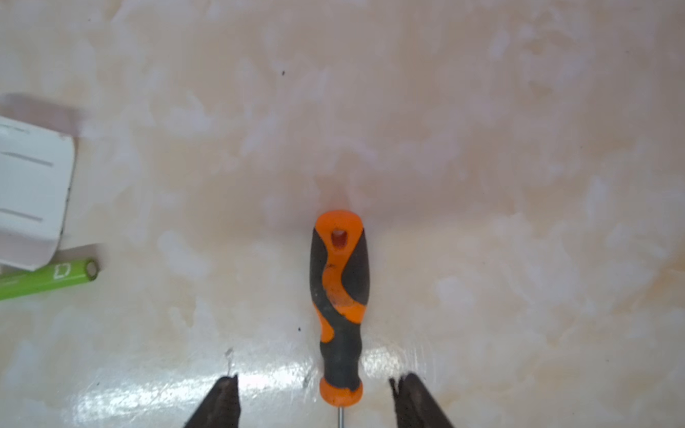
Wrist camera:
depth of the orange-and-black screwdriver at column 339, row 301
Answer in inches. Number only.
5.5
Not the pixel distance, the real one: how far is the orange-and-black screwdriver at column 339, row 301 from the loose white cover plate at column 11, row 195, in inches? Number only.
5.6
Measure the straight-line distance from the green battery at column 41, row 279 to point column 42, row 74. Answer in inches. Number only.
3.2
